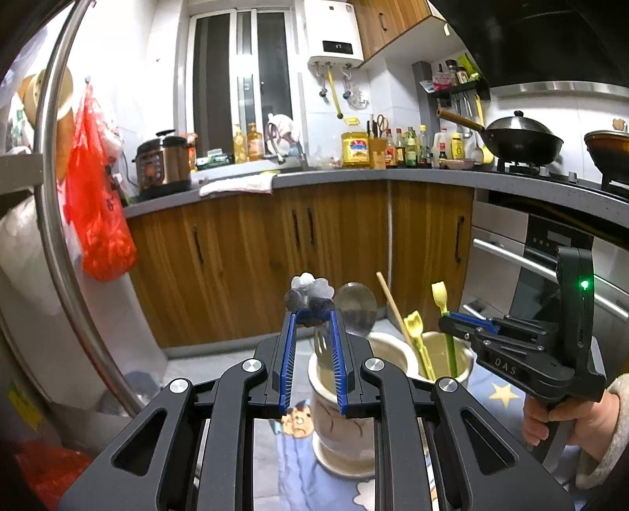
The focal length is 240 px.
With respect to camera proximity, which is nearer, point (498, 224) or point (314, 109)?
point (498, 224)

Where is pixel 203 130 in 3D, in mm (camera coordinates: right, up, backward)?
(-737, 856, -1315)

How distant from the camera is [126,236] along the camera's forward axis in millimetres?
623

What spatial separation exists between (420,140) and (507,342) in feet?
4.512

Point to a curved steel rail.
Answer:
[51, 196]

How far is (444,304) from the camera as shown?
8.60 inches

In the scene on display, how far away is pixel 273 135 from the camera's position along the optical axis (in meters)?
1.115

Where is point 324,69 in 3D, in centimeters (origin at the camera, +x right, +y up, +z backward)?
(5.7, 123.2, -121.7)

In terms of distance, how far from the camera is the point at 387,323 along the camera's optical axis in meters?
1.244

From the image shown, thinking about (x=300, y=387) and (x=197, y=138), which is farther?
(x=197, y=138)

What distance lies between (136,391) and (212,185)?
2.587 ft

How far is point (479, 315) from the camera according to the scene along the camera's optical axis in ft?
1.860

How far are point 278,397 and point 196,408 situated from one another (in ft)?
0.094

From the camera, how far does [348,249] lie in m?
1.065

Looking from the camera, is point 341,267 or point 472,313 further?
point 341,267

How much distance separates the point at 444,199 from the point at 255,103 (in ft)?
4.451

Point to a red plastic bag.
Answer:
(98, 204)

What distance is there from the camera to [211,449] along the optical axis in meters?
0.043

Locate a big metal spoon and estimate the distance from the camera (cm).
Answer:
(355, 307), 18.6 cm

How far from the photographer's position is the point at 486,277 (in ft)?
1.883

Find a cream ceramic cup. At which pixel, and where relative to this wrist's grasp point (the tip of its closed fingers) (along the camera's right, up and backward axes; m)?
(342, 432), offset (0.020, -0.096, -0.018)
